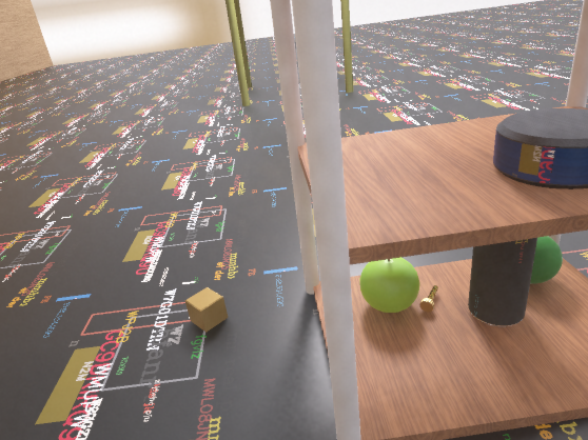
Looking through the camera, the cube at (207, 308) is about 48.0 cm away.
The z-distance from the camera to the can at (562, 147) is 27.9 cm.
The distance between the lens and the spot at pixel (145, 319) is 52.2 cm.
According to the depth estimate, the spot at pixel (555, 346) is 40.1 cm from the camera.
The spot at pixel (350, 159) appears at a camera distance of 39.2 cm.
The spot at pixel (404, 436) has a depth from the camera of 33.8 cm.
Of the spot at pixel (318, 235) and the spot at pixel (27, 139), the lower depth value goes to the spot at pixel (318, 235).
